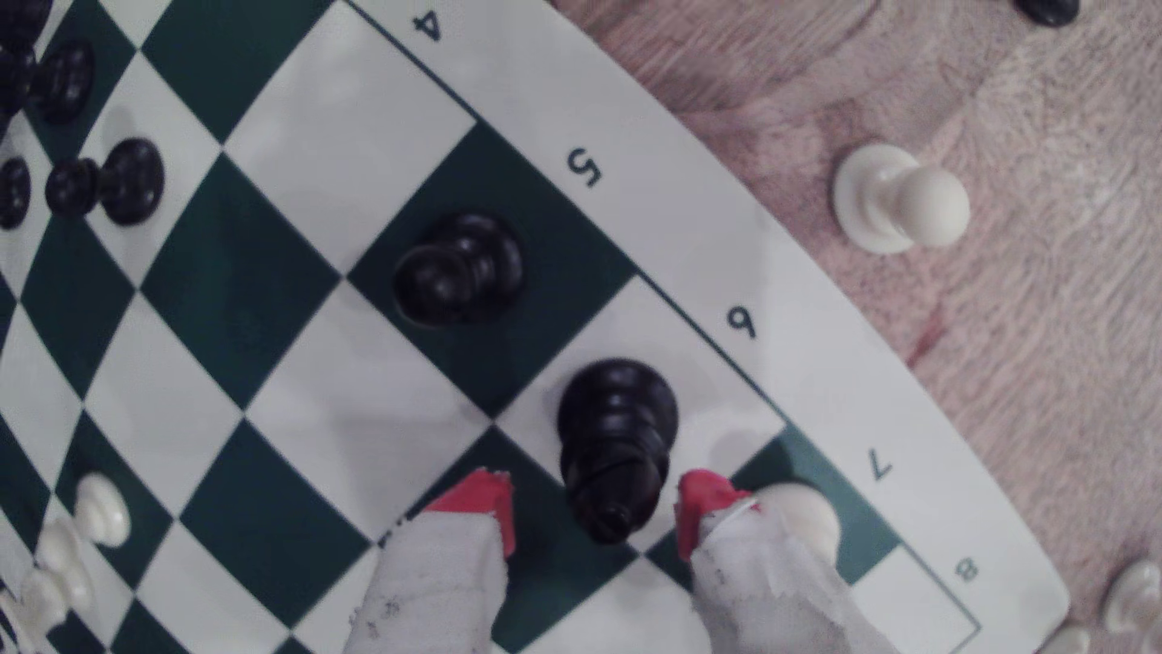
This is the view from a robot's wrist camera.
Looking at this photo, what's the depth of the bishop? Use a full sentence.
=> The bishop appears at a camera distance of 10.6 cm.
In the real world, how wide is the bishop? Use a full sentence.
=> From the image, the width of the bishop is estimated at 1.7 cm.
